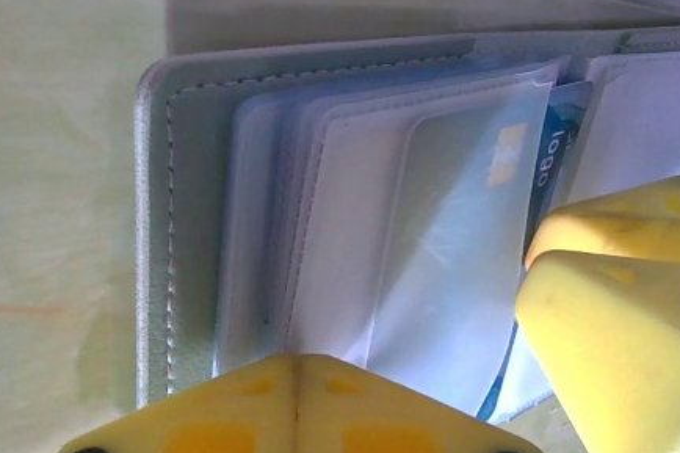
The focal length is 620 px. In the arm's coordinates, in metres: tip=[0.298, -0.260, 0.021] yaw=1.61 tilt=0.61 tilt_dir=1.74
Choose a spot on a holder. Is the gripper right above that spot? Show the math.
Holder: pixel (199, 235)
Where the gripper would land: (296, 348)
Gap right in the image: about -0.013 m
Gap up in the image: about 0.023 m
Image right, in the arm's axes = (cos(yaw), sin(yaw)) = (cos(1.61), sin(1.61)) = (-0.039, 0.999)
Image up, in the arm's axes = (-sin(yaw), cos(yaw)) = (-0.999, -0.039)
Move = gap right * image right + gap up * image up = -0.013 * (-0.039, 0.999) + 0.023 * (-0.999, -0.039) = (-0.022, -0.014) m
Goal = tip + move = (0.298, -0.260) + (-0.022, -0.014) = (0.276, -0.274) m
Length of the move = sqrt((-0.022)^2 + (-0.014)^2) = 0.026 m
Lined up (within 0.02 m)? 0.026 >= 0.02, so no
